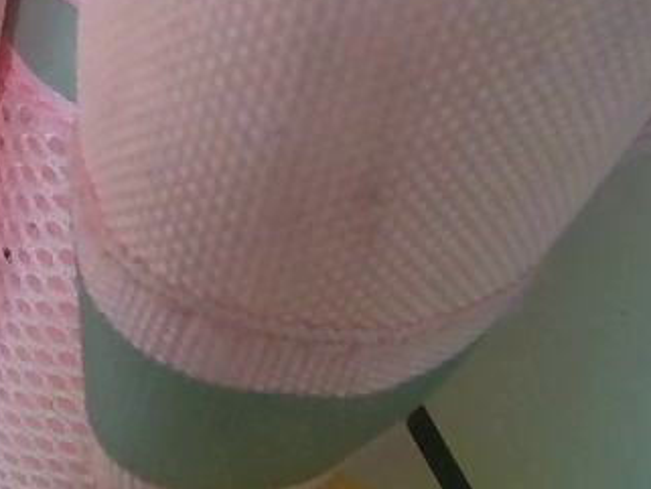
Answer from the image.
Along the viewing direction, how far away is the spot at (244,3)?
1.8 inches
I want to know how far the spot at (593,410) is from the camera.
3.4 inches
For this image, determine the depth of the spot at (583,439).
3.5 inches
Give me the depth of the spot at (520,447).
3.6 inches
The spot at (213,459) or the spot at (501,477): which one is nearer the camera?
The spot at (213,459)
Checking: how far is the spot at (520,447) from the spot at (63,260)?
2.1 inches
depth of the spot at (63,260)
3.3 inches
